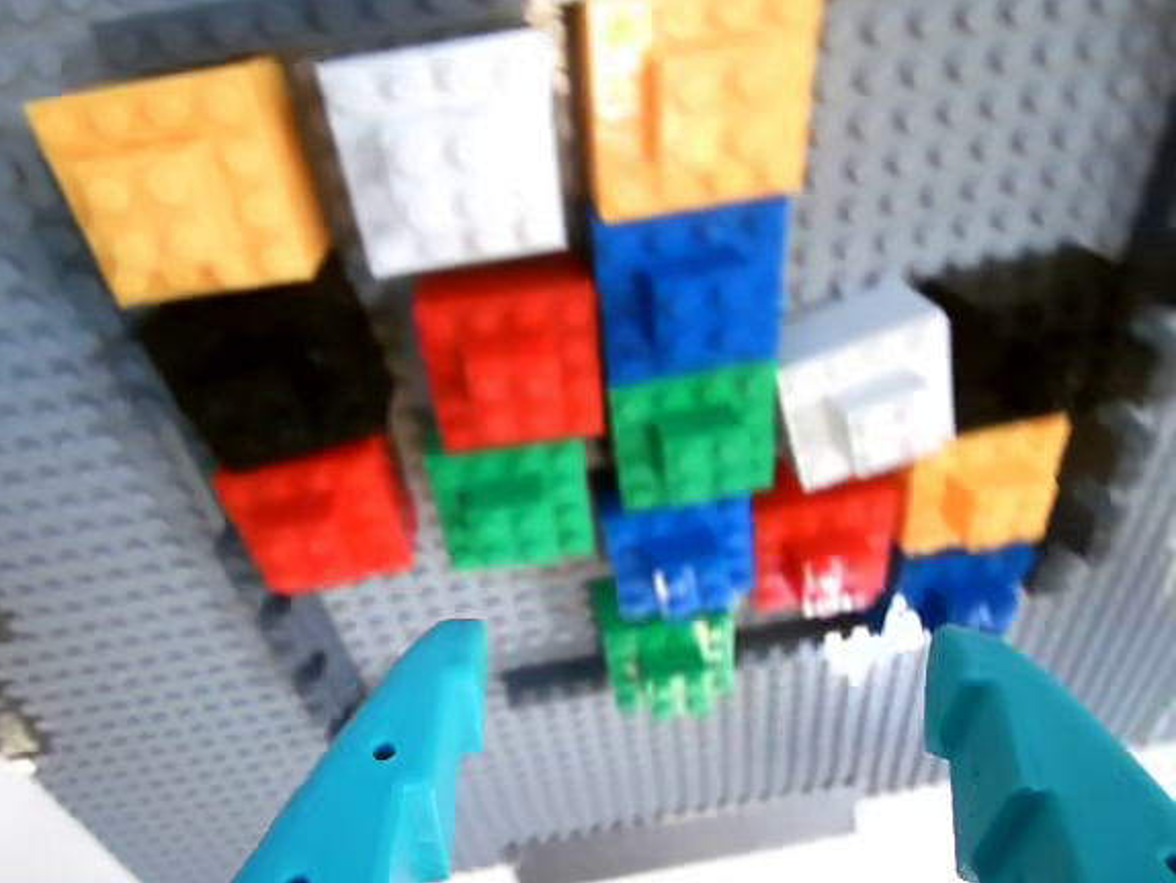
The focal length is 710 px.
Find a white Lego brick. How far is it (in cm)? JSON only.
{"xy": [445, 130], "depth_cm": 9.7}
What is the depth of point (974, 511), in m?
0.138
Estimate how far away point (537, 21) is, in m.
0.102
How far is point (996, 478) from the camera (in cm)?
13.7
